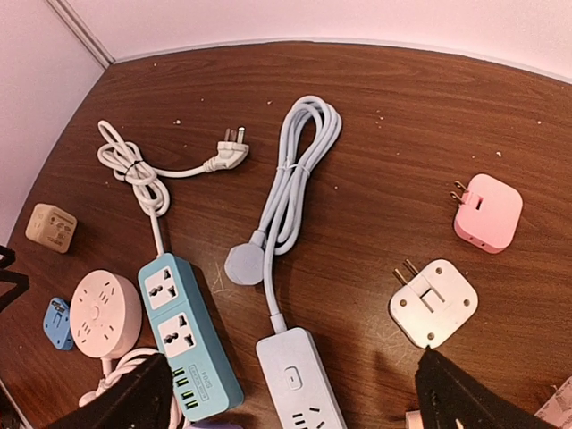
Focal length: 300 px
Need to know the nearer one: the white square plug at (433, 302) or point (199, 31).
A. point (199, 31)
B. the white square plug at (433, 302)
B
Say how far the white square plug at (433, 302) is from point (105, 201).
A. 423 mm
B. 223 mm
A
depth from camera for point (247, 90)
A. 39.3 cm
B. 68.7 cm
A
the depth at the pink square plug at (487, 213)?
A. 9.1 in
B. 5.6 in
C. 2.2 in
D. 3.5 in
A
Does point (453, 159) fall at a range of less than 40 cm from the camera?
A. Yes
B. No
A
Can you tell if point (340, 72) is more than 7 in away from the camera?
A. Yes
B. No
A
